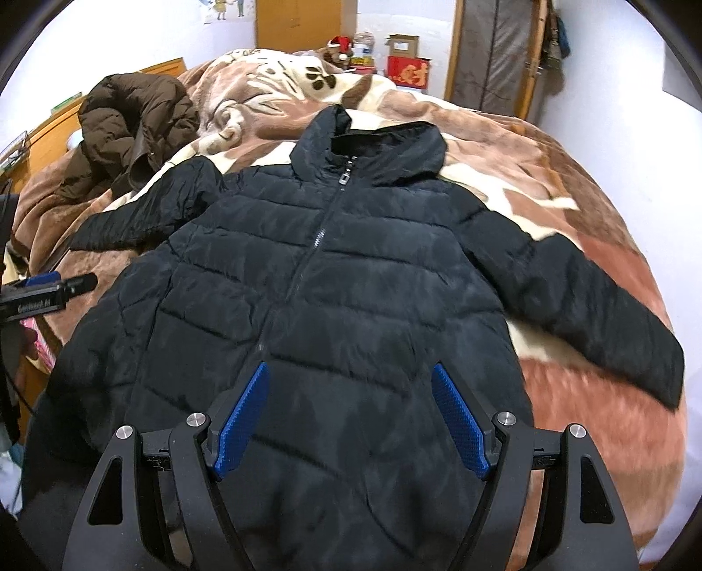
### 20 cm: is the black quilted puffer jacket at pixel x=334, y=272 farther than that from the camera?
Yes

### 2.4 cm: is the point at x=522, y=494 farther than that from the camera?
Yes

### 19 cm: is the point at x=285, y=291 farther than that from the camera?
Yes

### 50 cm: is the point at x=169, y=345 farther than that from the camera?
No

### 11 cm: is the point at x=387, y=352 farther than that from the camera?
Yes

